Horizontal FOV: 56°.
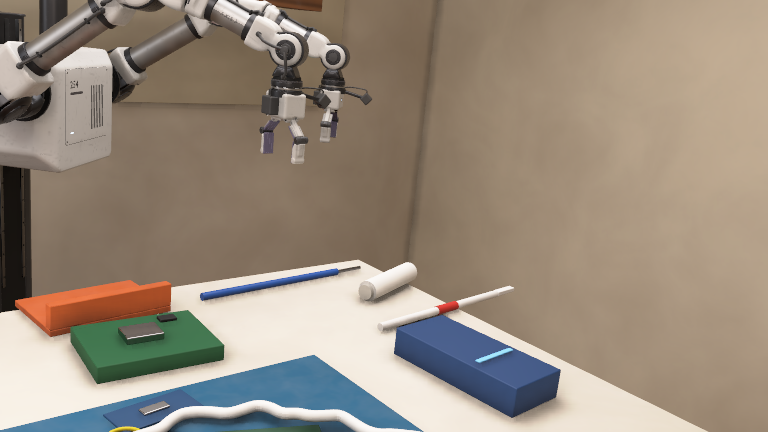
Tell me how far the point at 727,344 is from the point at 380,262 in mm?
1510

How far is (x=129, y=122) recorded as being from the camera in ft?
7.849

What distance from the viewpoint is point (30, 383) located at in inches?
41.25

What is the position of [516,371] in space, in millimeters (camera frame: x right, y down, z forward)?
(209, 245, 1138)

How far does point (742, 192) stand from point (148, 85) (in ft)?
6.250

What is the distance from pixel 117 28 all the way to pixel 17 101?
3.007 ft

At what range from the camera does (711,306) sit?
2280 mm

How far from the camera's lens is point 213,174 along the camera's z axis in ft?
8.650

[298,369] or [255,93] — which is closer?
[298,369]

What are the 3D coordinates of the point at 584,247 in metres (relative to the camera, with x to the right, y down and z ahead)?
(0.729, 0.115, 2.628)

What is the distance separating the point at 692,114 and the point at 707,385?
865 mm

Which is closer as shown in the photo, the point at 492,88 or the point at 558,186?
the point at 558,186

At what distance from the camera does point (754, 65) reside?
212.2 centimetres

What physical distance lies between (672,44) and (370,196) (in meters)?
1.368

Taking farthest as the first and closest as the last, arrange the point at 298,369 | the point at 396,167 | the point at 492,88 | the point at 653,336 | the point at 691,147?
the point at 396,167 → the point at 492,88 → the point at 653,336 → the point at 691,147 → the point at 298,369

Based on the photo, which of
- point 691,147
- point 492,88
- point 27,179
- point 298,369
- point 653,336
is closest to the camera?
point 298,369

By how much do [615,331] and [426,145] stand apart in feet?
3.845

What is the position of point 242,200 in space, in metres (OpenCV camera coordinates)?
(-0.537, -0.059, 2.742)

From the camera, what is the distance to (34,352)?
1140 millimetres

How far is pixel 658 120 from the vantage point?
236.8cm

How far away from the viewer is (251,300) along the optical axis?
4.739ft

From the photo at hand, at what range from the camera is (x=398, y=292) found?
5.173 feet

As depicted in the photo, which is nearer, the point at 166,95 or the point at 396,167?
the point at 166,95
